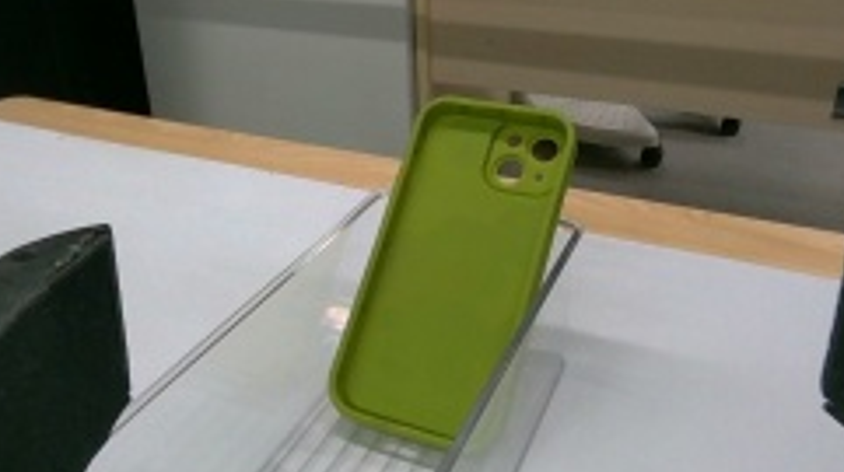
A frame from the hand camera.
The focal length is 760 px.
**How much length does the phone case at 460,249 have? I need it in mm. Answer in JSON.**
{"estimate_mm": 152}

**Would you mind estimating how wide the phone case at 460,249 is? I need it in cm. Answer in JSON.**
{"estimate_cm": 7.5}

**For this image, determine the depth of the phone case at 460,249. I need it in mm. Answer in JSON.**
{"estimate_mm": 334}

